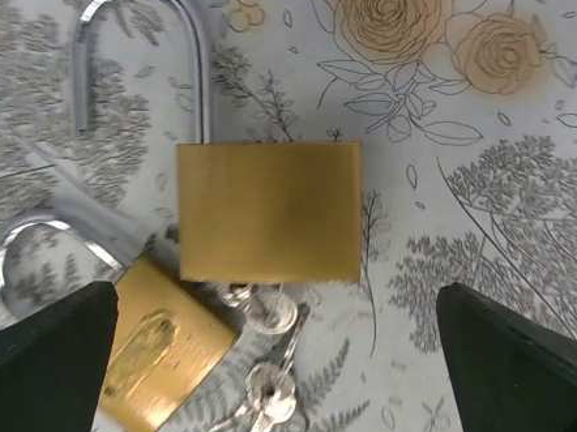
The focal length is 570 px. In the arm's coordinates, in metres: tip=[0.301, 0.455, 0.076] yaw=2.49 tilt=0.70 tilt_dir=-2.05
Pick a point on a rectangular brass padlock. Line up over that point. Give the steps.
Rectangular brass padlock: pixel (268, 193)
Going straight down, the gripper lands at: (298, 251)
Error right in the picture ≈ -0.011 m
Error up in the picture ≈ 0.021 m
Picture right, in the arm's axes = (cos(yaw), sin(yaw)) = (cos(2.49), sin(2.49)) = (-0.795, 0.606)
Picture up, in the arm's axes = (-sin(yaw), cos(yaw)) = (-0.606, -0.795)
Move = error right * picture right + error up * picture up = -0.011 * (-0.795, 0.606) + 0.021 * (-0.606, -0.795) = (-0.004, -0.023) m
Goal = tip + move = (0.301, 0.455) + (-0.004, -0.023) = (0.297, 0.432) m
Length of the move = sqrt((-0.004)^2 + (-0.023)^2) = 0.023 m
Lined up before the move (within 0.02 m)? 0.023 >= 0.02, so no
